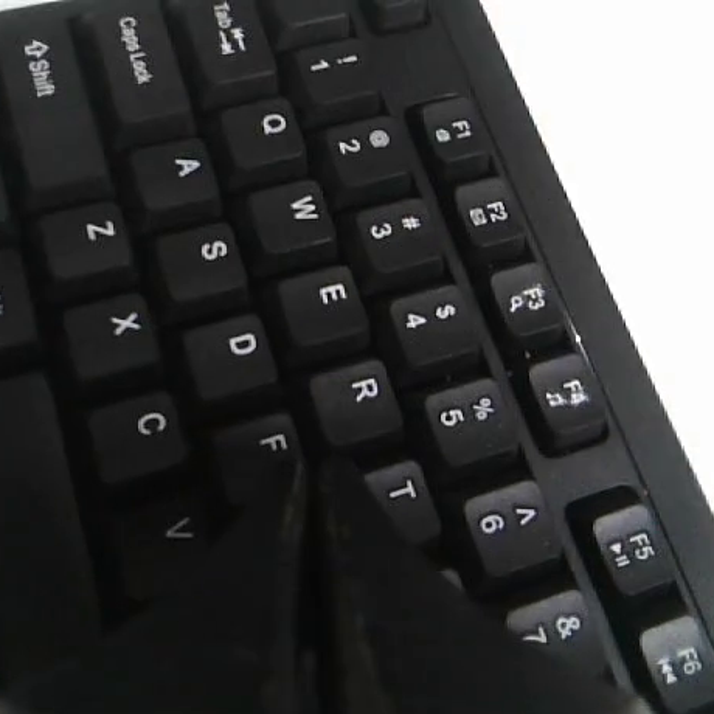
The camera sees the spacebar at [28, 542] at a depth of 123 mm.
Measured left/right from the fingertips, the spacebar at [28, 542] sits 45 mm to the left.
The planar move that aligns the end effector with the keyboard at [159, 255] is 27 mm to the left and 40 mm up.
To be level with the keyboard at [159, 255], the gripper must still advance 36 mm.
